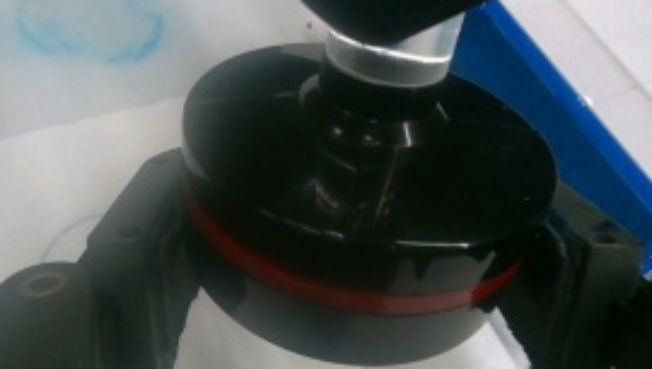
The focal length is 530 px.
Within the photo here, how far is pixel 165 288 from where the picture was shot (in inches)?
2.95

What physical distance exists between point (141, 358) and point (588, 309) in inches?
2.43

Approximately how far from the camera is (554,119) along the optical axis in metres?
0.21

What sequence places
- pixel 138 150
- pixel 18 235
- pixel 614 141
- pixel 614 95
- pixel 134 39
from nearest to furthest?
1. pixel 18 235
2. pixel 138 150
3. pixel 134 39
4. pixel 614 141
5. pixel 614 95

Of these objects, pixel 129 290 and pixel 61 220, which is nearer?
pixel 129 290

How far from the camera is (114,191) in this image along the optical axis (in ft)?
0.50

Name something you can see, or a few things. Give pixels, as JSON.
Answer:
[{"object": "thin red ring", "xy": [351, 297]}]

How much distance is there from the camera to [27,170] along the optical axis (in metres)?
0.14

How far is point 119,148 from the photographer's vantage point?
0.16 meters

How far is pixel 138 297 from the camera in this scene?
2.68 inches

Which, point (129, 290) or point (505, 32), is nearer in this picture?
point (129, 290)

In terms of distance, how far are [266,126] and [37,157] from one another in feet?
0.34

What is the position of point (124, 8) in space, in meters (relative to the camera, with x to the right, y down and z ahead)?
(-0.074, -0.065, 0.187)

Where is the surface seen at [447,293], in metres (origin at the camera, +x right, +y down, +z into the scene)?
(0.017, 0.015, 0.073)

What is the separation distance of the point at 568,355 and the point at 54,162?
5.46 inches

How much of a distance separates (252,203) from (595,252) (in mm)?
47

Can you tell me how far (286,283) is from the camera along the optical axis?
0.07m

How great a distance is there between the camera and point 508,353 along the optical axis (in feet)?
0.56
